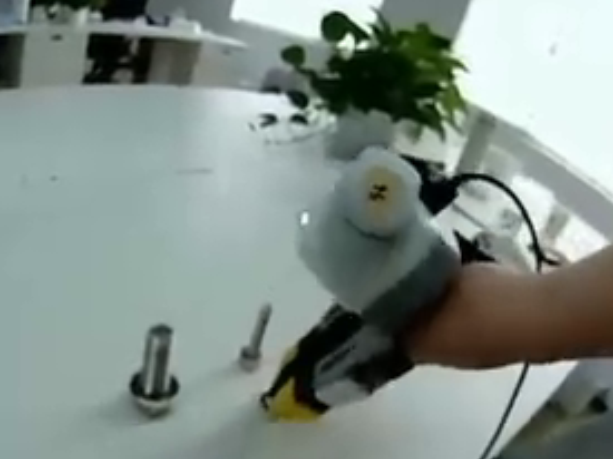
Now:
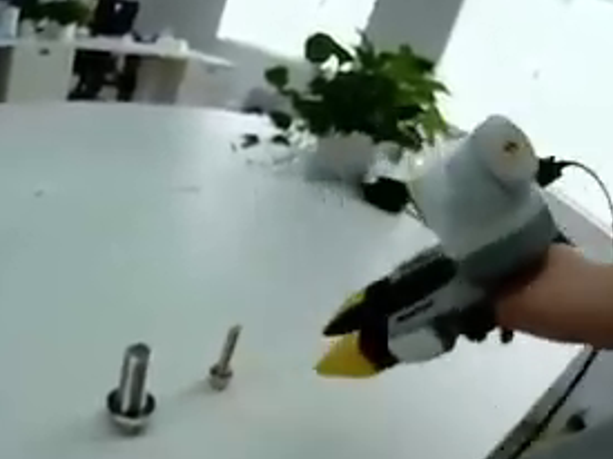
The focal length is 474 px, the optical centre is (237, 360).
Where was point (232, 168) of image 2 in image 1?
[250, 148]
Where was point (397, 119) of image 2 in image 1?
[416, 97]
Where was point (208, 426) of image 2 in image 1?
[235, 409]
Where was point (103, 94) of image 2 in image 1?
[118, 77]
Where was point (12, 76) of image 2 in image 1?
[25, 63]
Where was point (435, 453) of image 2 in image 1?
[460, 434]
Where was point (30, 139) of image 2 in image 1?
[45, 124]
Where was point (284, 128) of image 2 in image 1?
[302, 107]
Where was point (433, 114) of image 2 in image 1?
[452, 92]
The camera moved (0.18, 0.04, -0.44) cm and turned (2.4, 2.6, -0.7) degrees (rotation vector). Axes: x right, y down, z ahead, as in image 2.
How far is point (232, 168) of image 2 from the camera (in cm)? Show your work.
In image 1: (250, 148)
Lens distortion: too large to triangulate
Depth by eye ≈ 87.7 cm
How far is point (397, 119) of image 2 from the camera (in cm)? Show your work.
In image 1: (416, 97)
Lens distortion: too large to triangulate
Depth by eye ≈ 91.1 cm
